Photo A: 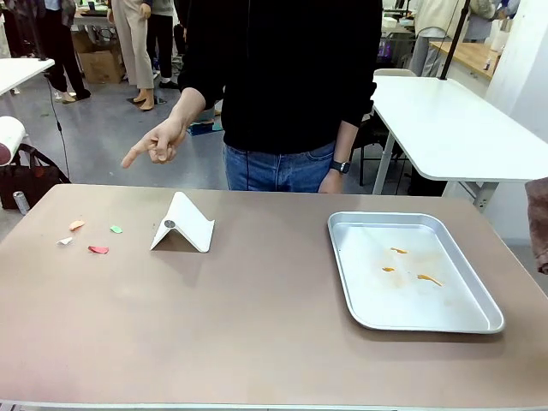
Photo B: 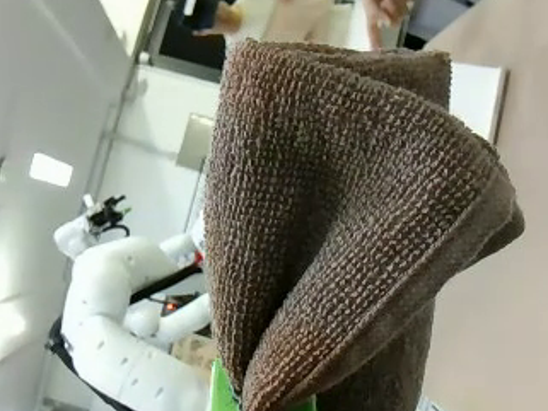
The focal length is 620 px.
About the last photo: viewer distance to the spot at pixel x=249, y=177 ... 122 mm
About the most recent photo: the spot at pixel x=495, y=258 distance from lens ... 689 mm
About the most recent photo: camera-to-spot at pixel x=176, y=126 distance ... 6115 mm
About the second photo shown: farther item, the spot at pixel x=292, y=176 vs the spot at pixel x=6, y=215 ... The spot at pixel x=6, y=215
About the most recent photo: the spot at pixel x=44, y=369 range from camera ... 5792 mm
